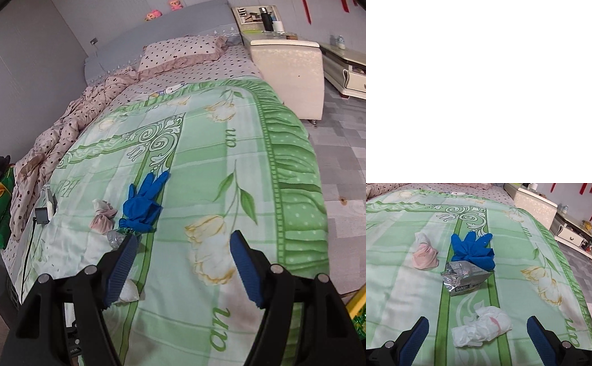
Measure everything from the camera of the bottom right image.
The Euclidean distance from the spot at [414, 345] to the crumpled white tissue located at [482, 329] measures 0.092 meters.
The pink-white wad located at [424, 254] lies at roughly 0.221 meters from the camera.
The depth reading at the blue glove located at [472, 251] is 0.269 meters.
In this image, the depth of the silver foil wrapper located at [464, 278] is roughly 0.207 meters.
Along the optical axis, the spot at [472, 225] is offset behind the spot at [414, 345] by 0.320 meters.
